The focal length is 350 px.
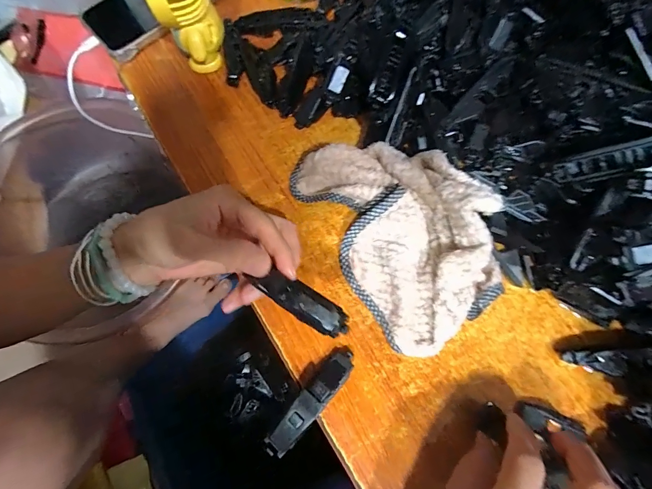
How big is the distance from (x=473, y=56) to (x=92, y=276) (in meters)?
0.333

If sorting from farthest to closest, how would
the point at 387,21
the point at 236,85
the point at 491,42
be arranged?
the point at 236,85 → the point at 387,21 → the point at 491,42

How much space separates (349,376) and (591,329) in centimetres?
18.3

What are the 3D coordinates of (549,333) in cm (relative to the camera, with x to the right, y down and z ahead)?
(16.5, 6.6, 25.5)

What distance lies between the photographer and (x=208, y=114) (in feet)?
1.089

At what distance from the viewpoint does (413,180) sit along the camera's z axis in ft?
0.869

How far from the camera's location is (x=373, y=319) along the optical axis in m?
0.263

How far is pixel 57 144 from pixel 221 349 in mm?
492

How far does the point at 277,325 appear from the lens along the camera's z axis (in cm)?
26.3

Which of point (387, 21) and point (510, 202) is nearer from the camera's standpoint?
point (510, 202)

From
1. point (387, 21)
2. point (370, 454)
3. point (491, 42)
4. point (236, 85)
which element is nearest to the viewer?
point (370, 454)

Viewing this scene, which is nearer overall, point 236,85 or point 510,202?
point 510,202

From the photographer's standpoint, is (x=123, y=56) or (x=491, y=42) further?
(x=123, y=56)

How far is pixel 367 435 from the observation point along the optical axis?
0.237 meters

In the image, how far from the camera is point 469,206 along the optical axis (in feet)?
0.747

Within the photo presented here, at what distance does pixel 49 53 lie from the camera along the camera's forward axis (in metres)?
0.745

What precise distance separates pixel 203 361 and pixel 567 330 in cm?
68.9

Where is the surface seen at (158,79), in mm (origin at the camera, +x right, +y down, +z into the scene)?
(-168, -166, 347)

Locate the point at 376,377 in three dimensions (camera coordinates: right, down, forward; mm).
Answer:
(37, 97, 250)

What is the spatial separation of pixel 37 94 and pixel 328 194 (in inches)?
31.83

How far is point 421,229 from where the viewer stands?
264 millimetres

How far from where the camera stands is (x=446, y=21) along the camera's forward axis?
0.286 metres

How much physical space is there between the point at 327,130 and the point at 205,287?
35.6 cm
